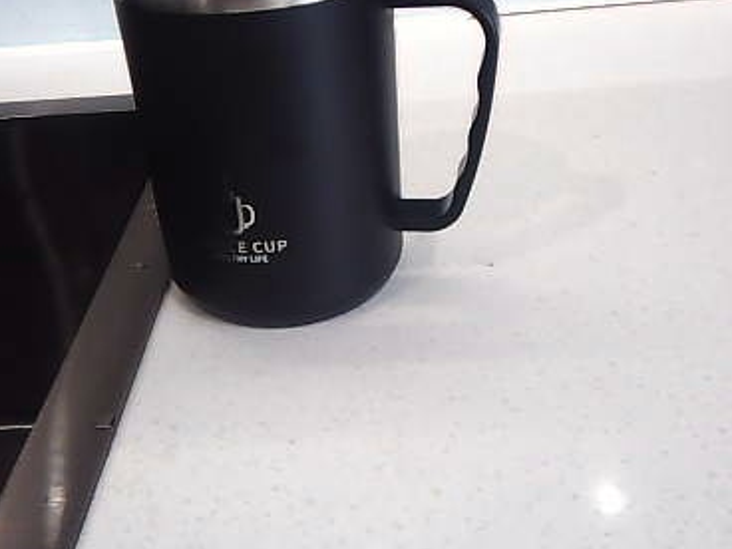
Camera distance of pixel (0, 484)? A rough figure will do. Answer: Approx. 30 centimeters.
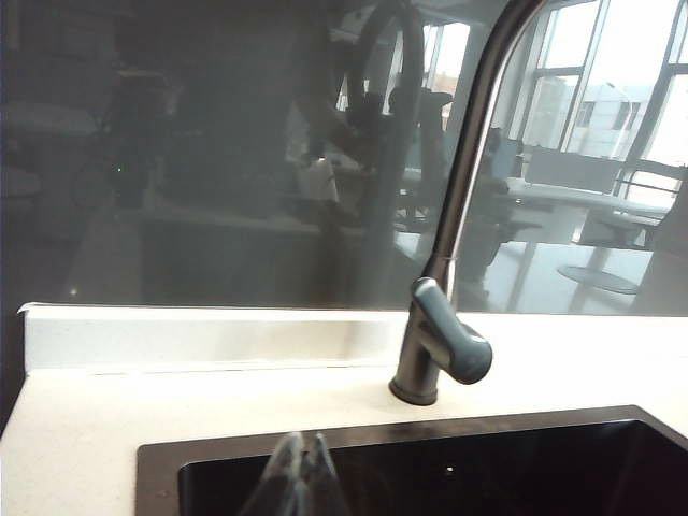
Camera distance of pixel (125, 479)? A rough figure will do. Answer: Approx. 31 centimeters.
